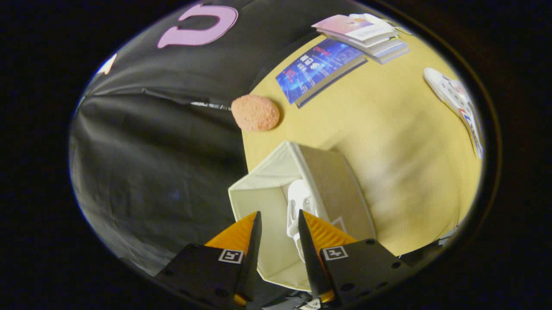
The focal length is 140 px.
pixel (390, 178) depth	19 cm.
pixel (271, 136) camera distance	44 cm.
estimated 3D distance, pixel (390, 178) to pixel (183, 99)	86 cm.
depth at pixel (157, 170)	39 cm.
